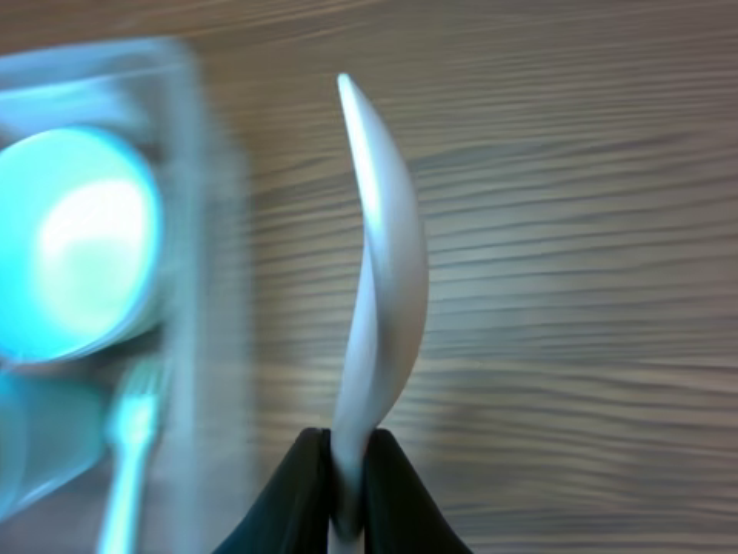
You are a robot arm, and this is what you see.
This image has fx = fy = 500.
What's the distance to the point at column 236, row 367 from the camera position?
Around 28.6 cm
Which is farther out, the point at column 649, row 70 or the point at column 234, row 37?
The point at column 234, row 37
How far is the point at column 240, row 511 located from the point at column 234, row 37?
Around 29.3 cm
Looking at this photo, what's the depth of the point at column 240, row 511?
Around 27.2 cm
